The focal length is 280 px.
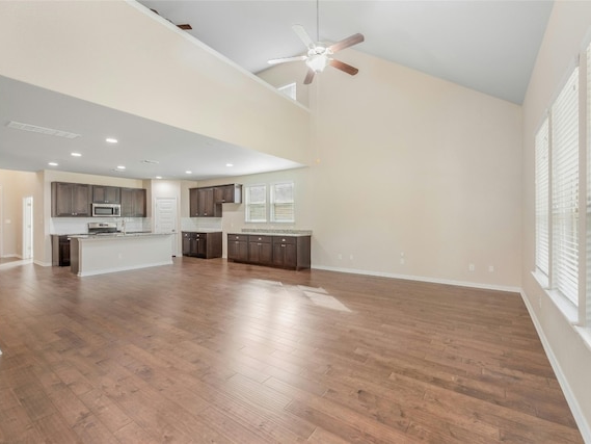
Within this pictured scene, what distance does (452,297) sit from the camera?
433 cm

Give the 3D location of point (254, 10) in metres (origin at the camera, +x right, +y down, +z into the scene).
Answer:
(-0.75, -3.99, 5.31)

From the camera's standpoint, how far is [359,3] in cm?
392

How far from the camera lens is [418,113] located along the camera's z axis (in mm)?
5482

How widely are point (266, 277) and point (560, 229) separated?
16.2ft

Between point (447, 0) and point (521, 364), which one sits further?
point (447, 0)

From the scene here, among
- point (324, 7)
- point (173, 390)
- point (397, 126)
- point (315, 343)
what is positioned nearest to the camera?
point (173, 390)

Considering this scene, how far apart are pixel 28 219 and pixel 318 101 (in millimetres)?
9658

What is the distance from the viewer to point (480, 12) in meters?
2.87

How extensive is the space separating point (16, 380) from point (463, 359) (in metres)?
3.73

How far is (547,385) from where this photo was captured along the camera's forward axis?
203 centimetres

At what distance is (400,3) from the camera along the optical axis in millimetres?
3413

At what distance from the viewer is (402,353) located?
8.48 feet

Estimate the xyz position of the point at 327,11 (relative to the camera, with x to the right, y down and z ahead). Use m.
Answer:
(0.55, -3.51, 4.64)

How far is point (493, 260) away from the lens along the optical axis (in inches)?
187

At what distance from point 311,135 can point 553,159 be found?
525 cm

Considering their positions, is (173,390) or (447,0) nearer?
(173,390)

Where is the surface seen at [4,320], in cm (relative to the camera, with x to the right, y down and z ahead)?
(-354, 121, 358)

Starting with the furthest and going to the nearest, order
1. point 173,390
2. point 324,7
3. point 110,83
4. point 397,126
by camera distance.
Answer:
point 397,126 > point 324,7 > point 110,83 > point 173,390

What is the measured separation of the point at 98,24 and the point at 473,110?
5.68 m

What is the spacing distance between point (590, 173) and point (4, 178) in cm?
1380

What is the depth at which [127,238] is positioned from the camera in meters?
7.10
